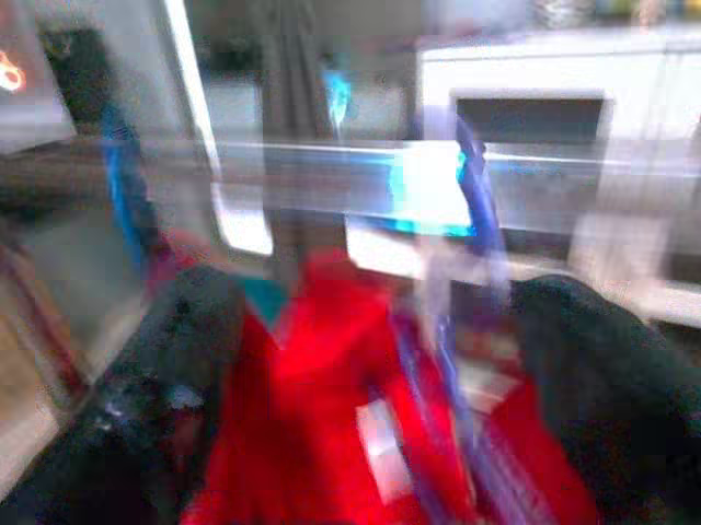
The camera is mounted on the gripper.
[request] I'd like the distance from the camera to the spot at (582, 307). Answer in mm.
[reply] Approx. 79 mm.
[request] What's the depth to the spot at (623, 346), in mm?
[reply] Approx. 70 mm.
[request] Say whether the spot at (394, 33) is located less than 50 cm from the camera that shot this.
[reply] No.
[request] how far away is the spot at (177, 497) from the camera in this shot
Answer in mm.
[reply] Approx. 64 mm.
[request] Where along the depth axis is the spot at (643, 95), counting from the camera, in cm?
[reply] Approx. 64.1 cm.
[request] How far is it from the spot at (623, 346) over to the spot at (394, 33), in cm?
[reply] Approx. 92.6 cm.
